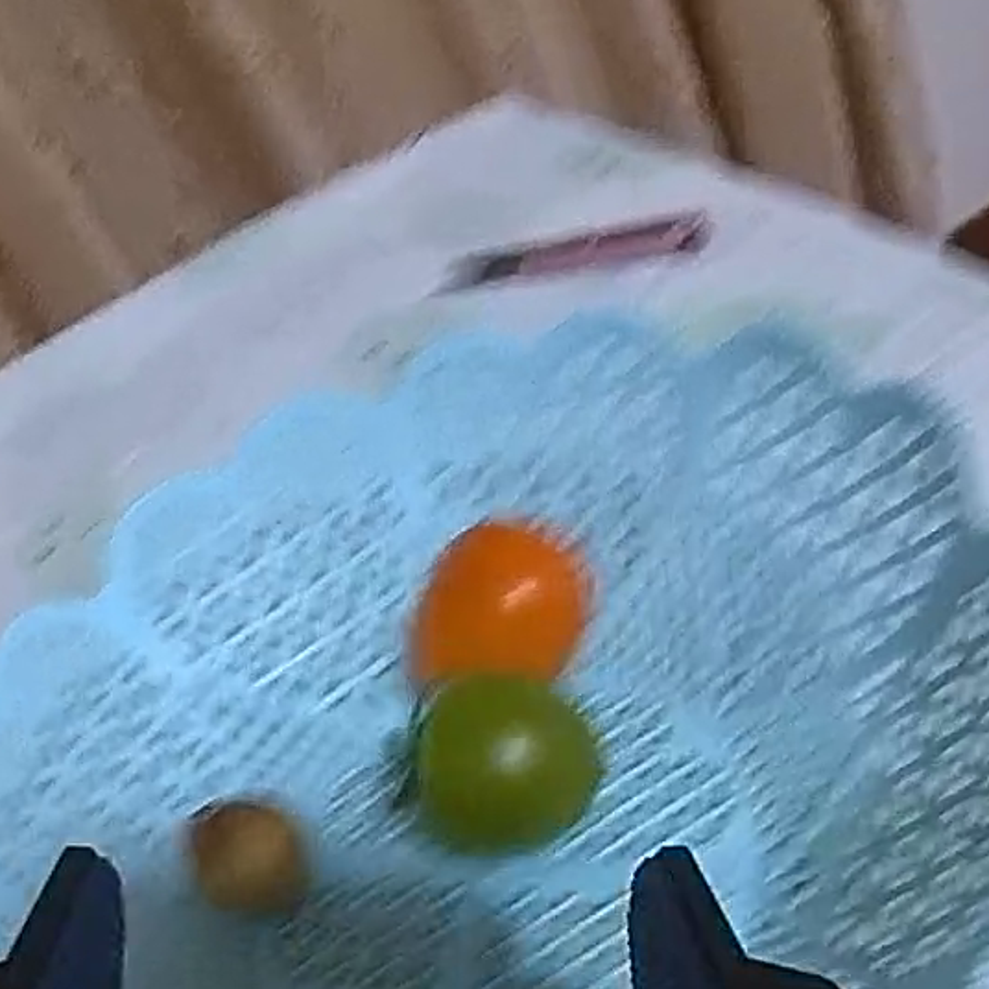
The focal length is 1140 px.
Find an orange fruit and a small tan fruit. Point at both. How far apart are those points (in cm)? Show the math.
Orange fruit: at (504, 600), depth ≈ 22.5 cm
Small tan fruit: at (246, 853), depth ≈ 22.0 cm
Offset in the image plane ≈ 7.2 cm
Depth offset = 22.5 − 22.0 = 0.5 cm
Distance = √(offset in the image plane² + depth offset²) = √(7.2² + 0.5²) = 7.2 cm
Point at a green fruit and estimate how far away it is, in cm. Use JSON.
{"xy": [504, 761], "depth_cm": 19.8}
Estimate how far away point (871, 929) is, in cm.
15.6
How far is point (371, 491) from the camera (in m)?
0.27
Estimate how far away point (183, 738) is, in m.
0.26
